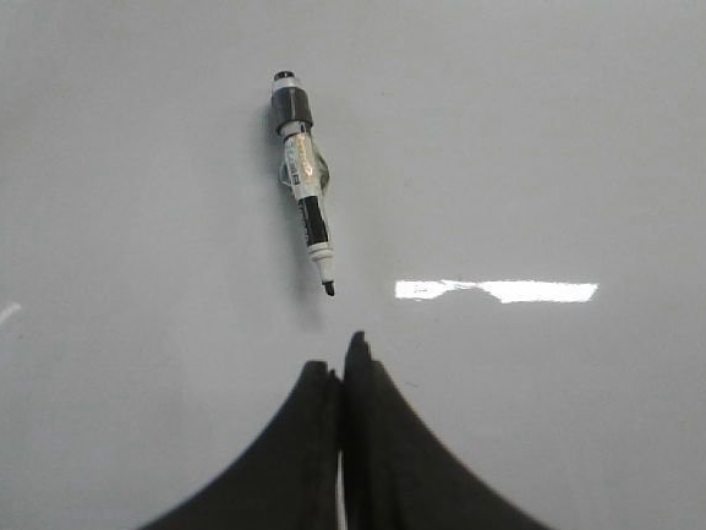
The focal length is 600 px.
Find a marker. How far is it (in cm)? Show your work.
Position in the image: (302, 170)
Opposite edges: (292, 74), (314, 263)
Size in the image = sqrt((314 - 292)**2 + (263 - 74)**2) = 190 px
Actual size ~ 11.8 cm
Depth = focal length * actual size / size in the image = 600 * 11.8 / 190 = 37.3 cm
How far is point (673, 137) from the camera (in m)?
0.38
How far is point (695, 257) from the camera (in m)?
0.36
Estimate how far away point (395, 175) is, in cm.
38.0
